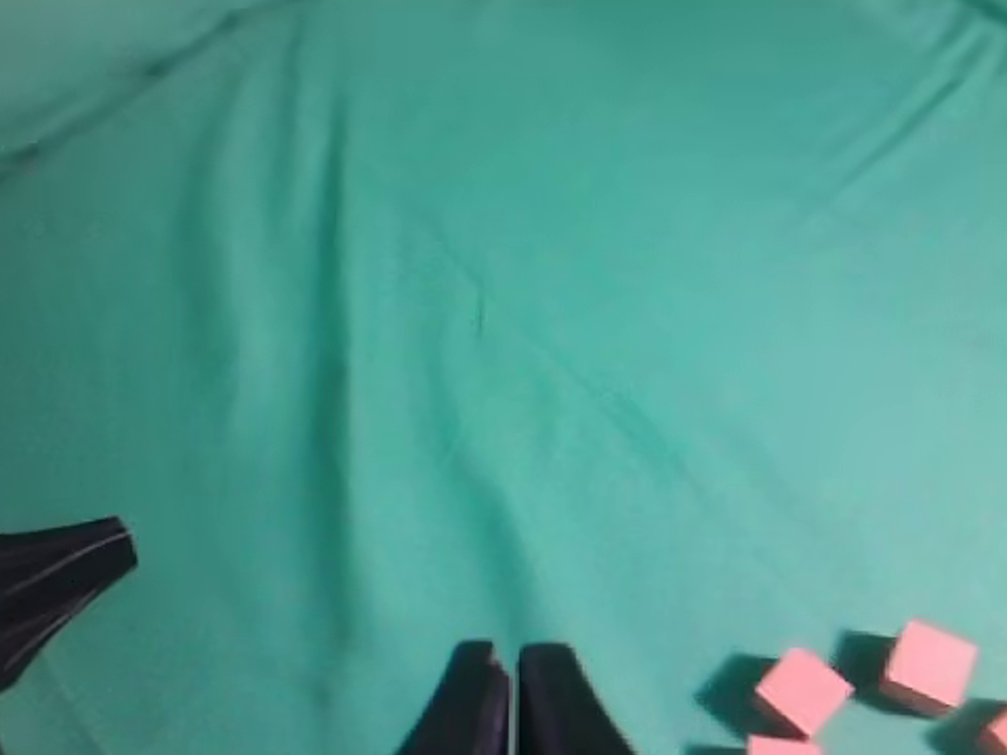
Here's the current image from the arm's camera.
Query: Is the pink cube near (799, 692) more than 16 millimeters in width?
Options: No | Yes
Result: Yes
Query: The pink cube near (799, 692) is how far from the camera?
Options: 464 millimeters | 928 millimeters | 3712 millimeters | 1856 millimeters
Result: 464 millimeters
